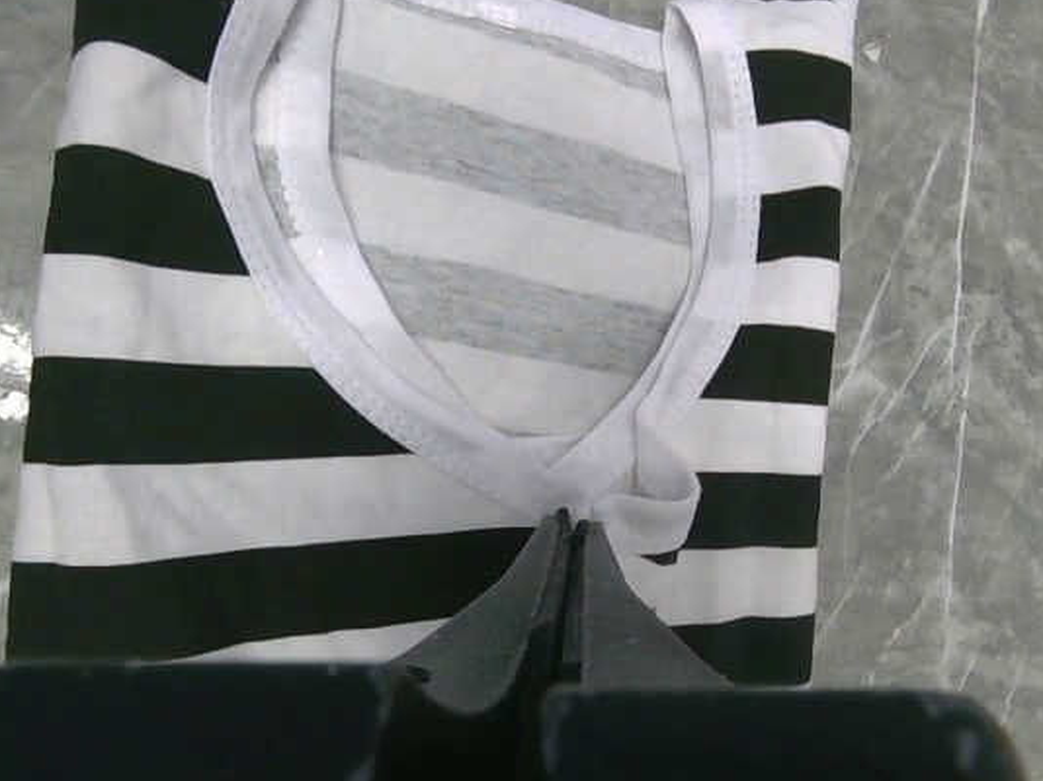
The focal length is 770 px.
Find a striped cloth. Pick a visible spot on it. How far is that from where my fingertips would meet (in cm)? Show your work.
Where the fingertips would meet: at (576, 537), depth ≈ 14.9 cm
Striped cloth: at (489, 188), depth ≈ 18.5 cm
Forward = object depth - fingertip depth = 18.5 - 14.9 = 3.6 cm
Right of the fingertips ≈ -2.3 cm
Down from the fingertips ≈ -8.0 cm
Straight-line distance = √(forward² + right² + down²) = √(3.6² + (-2.3)² + (-8.0)²) = 9.1 cm
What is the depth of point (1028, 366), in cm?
27.1
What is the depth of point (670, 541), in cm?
19.3
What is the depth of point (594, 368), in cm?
19.5
